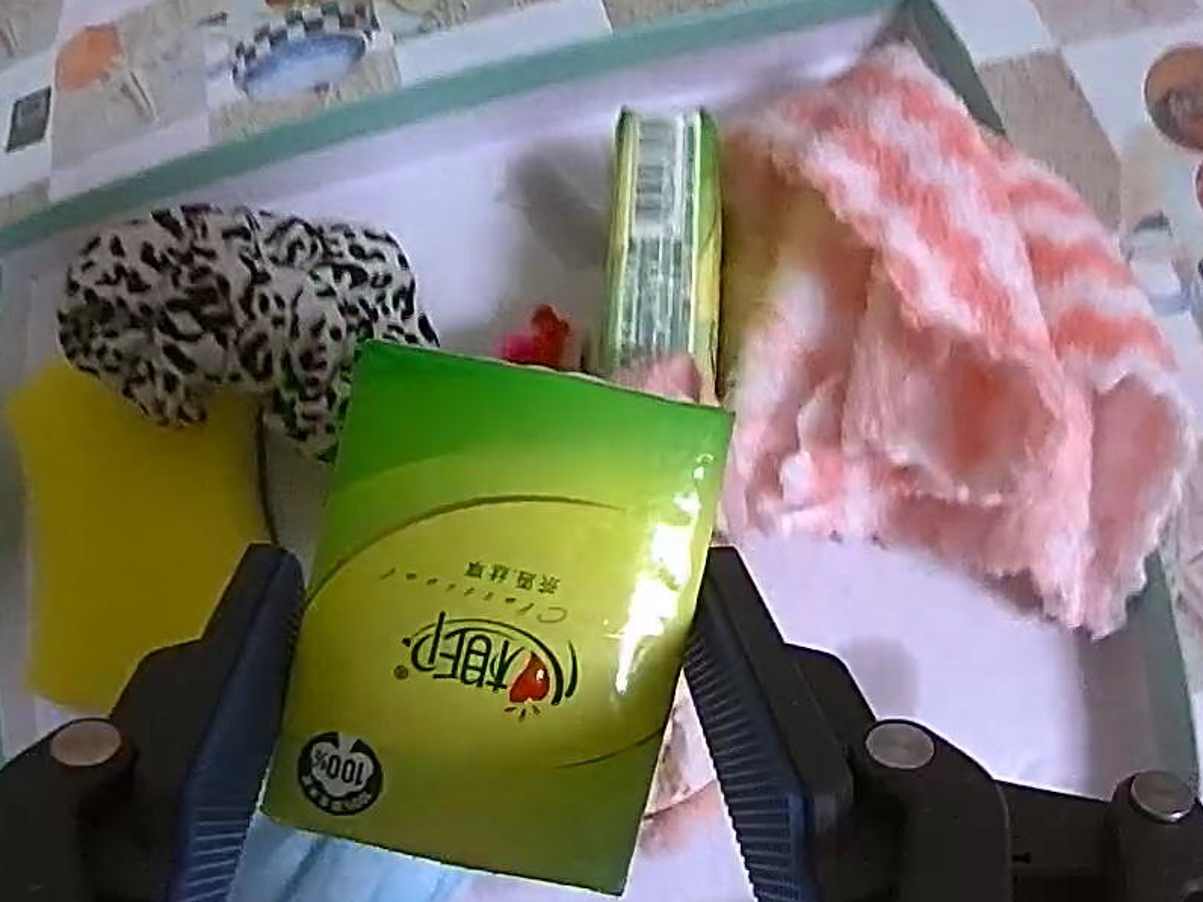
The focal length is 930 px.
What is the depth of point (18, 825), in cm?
6.4
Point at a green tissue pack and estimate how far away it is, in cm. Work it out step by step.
Location: (519, 528)
Opposite edges: (312, 574), (680, 657)
Span in the image = √((680 − 312)² + (657 − 574)²) = 377 px
Physical span ≈ 4.5 cm
Distance = focal length × physical span ÷ span in the image = 930 × 4.5 ÷ 377 = 11.1 cm
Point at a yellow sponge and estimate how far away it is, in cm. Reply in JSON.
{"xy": [141, 514], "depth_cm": 21.0}
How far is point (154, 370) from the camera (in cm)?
20.2
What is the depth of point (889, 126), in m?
0.180
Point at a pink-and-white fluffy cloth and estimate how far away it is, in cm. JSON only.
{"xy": [955, 378], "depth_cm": 15.4}
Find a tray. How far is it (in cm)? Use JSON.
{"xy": [484, 166], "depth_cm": 25.9}
